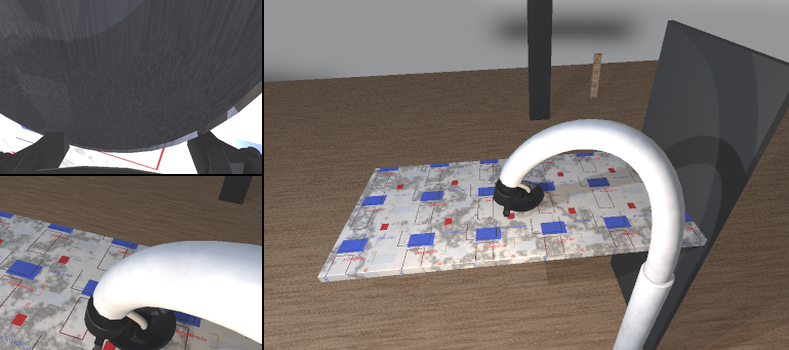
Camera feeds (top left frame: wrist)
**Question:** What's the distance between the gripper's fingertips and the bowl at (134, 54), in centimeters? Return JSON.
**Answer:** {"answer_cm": 4.9}

